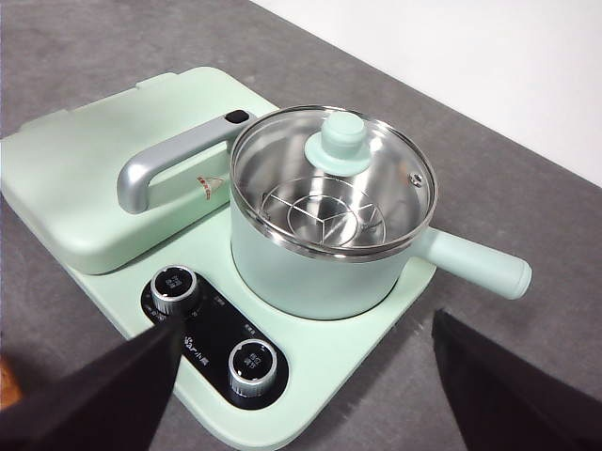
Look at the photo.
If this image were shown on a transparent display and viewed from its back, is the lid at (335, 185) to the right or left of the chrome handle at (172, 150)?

left

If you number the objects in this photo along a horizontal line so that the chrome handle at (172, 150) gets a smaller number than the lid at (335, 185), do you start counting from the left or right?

left

